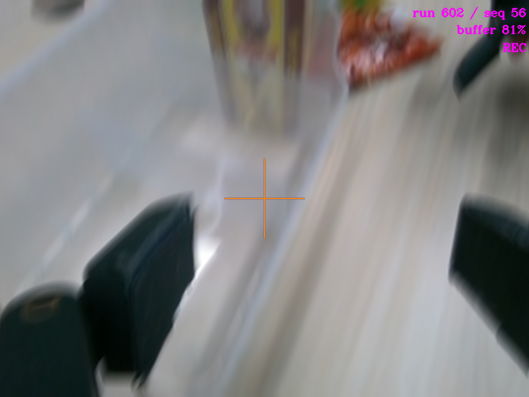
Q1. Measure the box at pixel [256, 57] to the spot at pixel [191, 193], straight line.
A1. They're about 9.5 cm apart.

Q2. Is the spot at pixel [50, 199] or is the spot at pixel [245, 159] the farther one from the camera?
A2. That would be the spot at pixel [245, 159].

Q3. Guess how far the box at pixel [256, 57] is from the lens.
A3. Looks like 22.3 cm.

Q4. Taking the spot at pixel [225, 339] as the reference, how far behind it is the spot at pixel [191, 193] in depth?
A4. About 3.5 cm.

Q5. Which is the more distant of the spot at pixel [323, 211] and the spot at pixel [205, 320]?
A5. The spot at pixel [323, 211].

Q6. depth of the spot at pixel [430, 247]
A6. Looks like 22.8 cm.

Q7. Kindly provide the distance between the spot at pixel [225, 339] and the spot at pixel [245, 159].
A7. My estimate is 12.6 cm.

